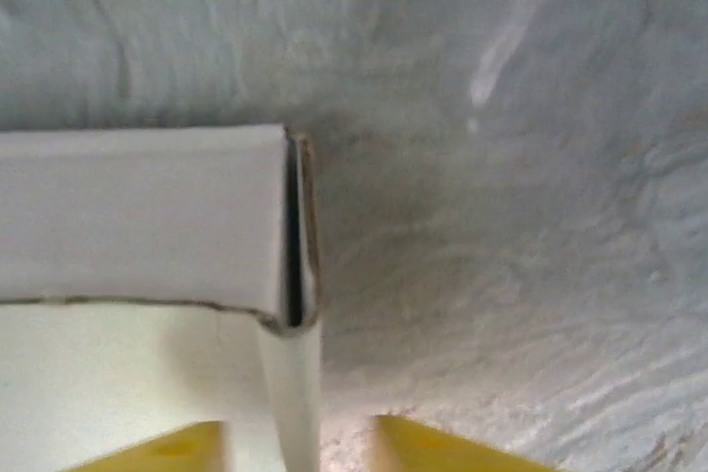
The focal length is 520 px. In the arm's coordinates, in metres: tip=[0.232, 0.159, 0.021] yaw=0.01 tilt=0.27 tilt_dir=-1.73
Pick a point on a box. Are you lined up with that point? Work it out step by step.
Box: at (84, 294)
Where the gripper would land: (302, 390)
Error right in the image ≈ -0.023 m
Error up in the image ≈ 0.048 m
Image right, in the arm's axes = (cos(yaw), sin(yaw)) = (cos(0.01), sin(0.01)) = (1.000, 0.010)
Image up, in the arm's axes = (-sin(yaw), cos(yaw)) = (-0.010, 1.000)
Move = error right × image right + error up × image up = -0.023 × (1.000, 0.010) + 0.048 × (-0.010, 1.000) = (-0.023, 0.048) m
Target = tip + move = (0.232, 0.159) + (-0.023, 0.048) = (0.209, 0.207) m
Length of the move = √((-0.023)² + 0.048²) = 0.053 m
Lined up (within 0.02 m)? 0.053 ≥ 0.02, so no
